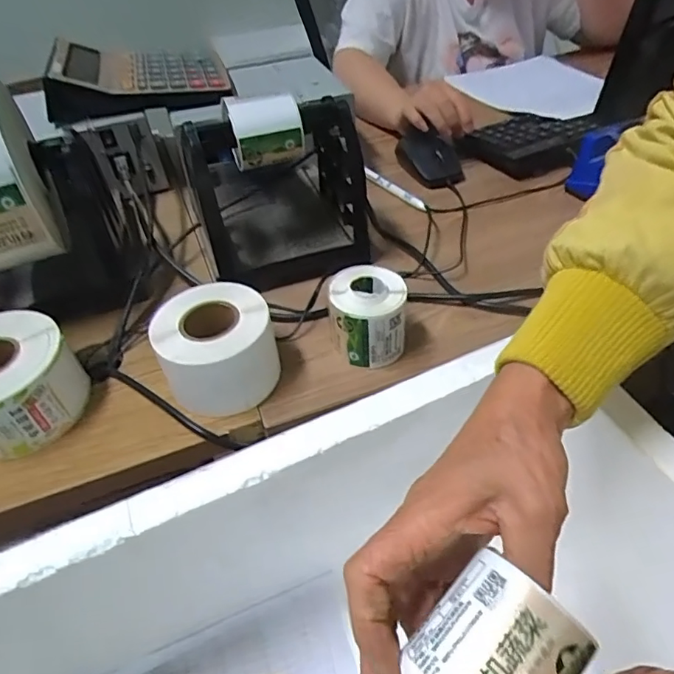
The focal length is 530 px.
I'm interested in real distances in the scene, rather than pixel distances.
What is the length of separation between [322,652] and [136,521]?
0.30 m

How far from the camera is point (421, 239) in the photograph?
57.1 centimetres

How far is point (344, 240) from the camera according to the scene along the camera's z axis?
0.52 metres

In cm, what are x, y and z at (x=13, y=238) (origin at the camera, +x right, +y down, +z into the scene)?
(-24.2, -7.4, 39.8)

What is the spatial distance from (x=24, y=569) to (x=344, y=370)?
254mm

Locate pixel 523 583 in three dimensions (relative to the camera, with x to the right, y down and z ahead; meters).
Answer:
(0.072, 0.095, 0.205)

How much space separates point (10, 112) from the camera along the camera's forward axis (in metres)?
0.41

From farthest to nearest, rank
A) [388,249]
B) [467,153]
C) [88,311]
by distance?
[467,153] > [388,249] > [88,311]

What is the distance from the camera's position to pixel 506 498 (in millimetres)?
225

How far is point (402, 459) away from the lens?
42.4cm

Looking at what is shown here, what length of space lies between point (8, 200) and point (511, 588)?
396mm

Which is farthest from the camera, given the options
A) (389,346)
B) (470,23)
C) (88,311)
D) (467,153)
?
(470,23)

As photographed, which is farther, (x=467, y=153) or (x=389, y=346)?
(x=467, y=153)

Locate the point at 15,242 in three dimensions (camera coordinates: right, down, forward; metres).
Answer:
(-0.242, -0.071, 0.401)

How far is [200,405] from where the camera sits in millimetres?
403

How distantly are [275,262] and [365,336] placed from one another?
0.14 meters

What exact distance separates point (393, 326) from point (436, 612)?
23.2 cm

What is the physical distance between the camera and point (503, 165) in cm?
63.0

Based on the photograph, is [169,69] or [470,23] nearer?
[169,69]

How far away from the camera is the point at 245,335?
388 millimetres

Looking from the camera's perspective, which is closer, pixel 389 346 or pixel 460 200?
pixel 389 346

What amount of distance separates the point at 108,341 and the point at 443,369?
0.29 meters

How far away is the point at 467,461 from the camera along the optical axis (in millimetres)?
237
